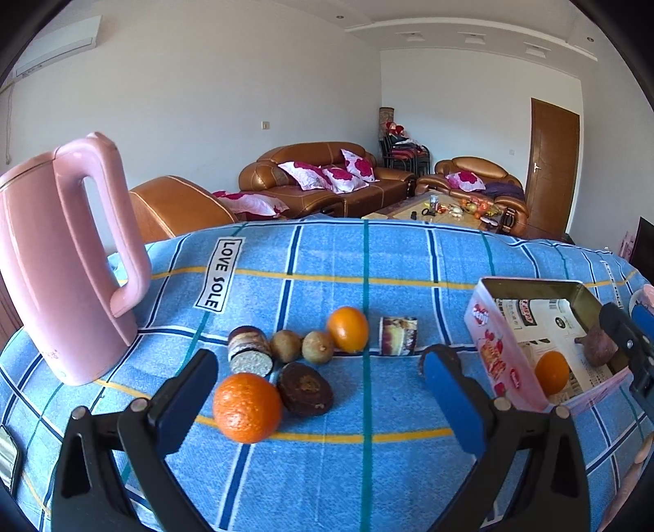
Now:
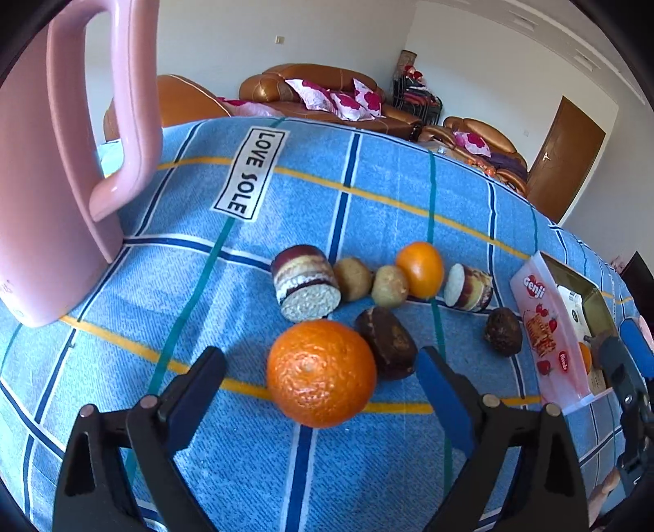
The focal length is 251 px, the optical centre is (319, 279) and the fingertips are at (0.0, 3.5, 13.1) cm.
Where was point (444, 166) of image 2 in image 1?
[378, 231]
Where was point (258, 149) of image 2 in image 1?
[224, 256]
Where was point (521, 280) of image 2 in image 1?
[471, 311]
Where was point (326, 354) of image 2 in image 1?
[236, 390]
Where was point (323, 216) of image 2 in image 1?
[271, 301]
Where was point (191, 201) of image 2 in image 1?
[181, 301]
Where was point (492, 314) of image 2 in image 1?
[423, 354]
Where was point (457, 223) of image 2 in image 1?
[394, 279]
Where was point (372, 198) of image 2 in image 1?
[311, 279]
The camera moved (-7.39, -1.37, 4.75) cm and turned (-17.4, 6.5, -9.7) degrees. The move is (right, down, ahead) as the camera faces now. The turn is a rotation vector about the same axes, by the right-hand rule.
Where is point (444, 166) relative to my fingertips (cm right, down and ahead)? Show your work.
Same point in image 1: (378, 231)
Lens distortion: too large to triangulate
Estimated depth ≈ 21.1 cm
Right of the camera ≈ 12.6 cm
Down from the camera ≈ -11.4 cm
From the fingertips = (right, down, depth) - fingertips = (12.6, -11.4, 21.1) - (0.0, 3.5, 13.1) = (12.6, -14.9, 8.0) cm
Between the fingers? no
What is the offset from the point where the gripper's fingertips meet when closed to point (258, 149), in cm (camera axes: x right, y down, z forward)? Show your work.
Same point in image 1: (224, 256)
Lens distortion: significant, but it mostly cancels in the depth
Without the rotation = (224, 256) rotated by (17.4, -6.5, 9.7) degrees = (192, 150)
Shift in x = 192 - 258 = -66 px
Pixels from centre = 192 - 319 = -127 px
Depth = (focal length · move right - pixels from centre · move ahead) / shift = (251 · (-7.39) - (-127) · 4.75) / (-66) = (-1854.89 - (-603.25)) / (-66) = -1251.64 / (-66) = 19.0 cm
Right of the camera ≈ -5.2 cm
Down from the camera ≈ -11.3 cm
From the fingertips = (right, down, depth) - fingertips = (-5.2, -11.3, 19.0) - (0.0, 3.5, 13.1) = (-5.2, -14.8, 5.9) cm
Between the fingers? no
